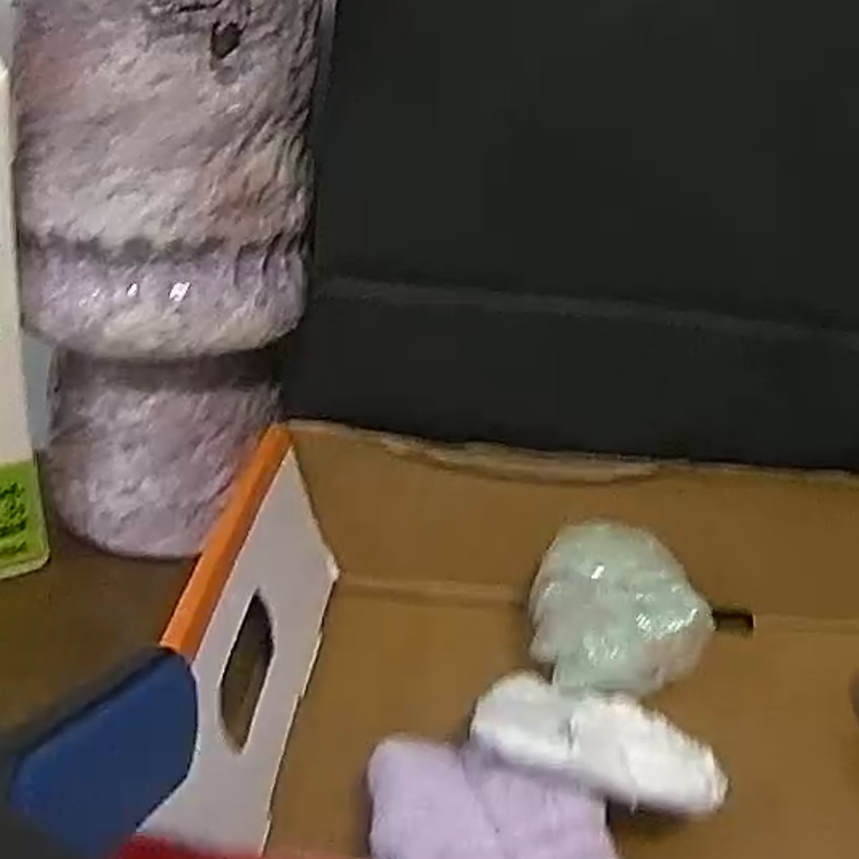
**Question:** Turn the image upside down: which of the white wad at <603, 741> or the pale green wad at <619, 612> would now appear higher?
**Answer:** the white wad

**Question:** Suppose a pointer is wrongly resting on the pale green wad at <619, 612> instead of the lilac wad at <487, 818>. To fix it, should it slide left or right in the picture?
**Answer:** left

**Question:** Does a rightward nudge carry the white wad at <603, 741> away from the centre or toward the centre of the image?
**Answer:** away from the centre

